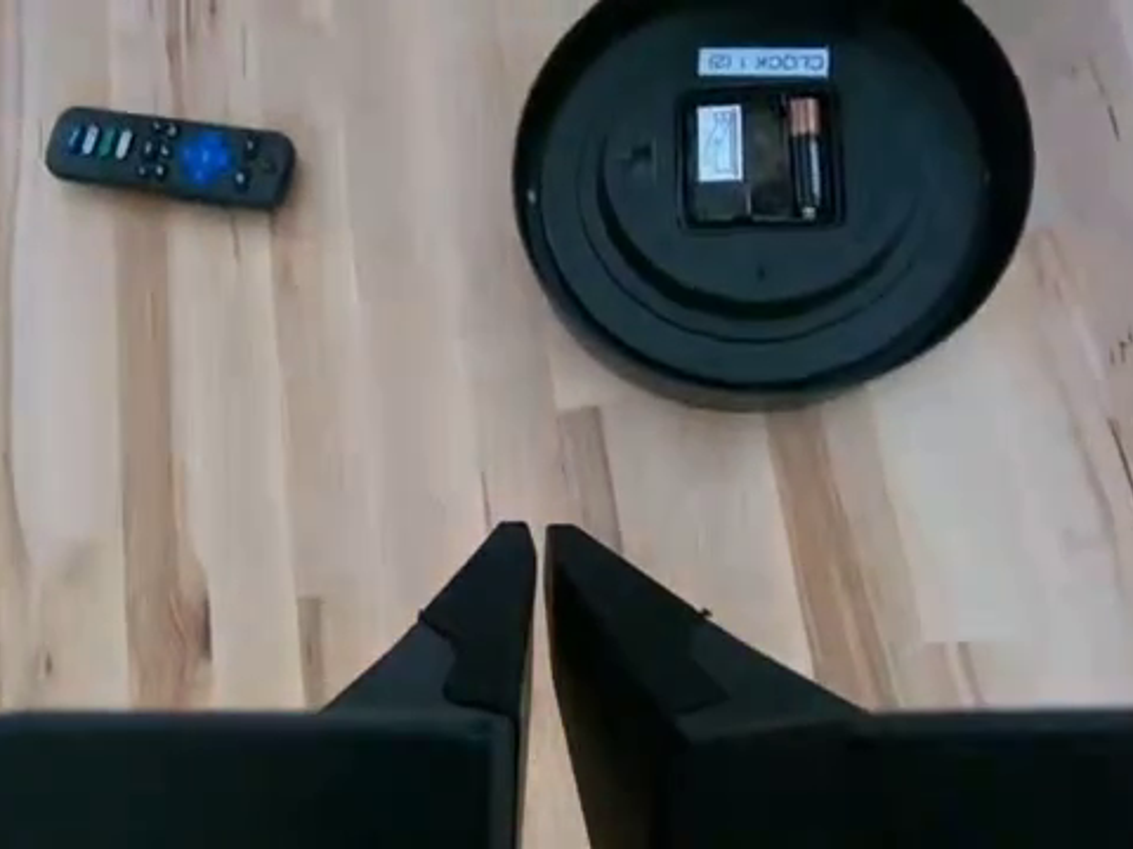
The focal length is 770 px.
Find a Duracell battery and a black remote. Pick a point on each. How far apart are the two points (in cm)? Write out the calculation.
Duracell battery: pixel (806, 114), depth ≈ 31.6 cm
Black remote: pixel (201, 163), depth ≈ 39.8 cm
Difference across the image ≈ 28.0 cm
Depth difference = 39.8 - 31.6 = 8.2 cm
Straight-line distance = √(difference across the image² + depth difference²) = √(28.0² + 8.2²) = 29.2 cm
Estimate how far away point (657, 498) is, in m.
0.345
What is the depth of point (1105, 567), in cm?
30.6
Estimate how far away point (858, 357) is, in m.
0.311
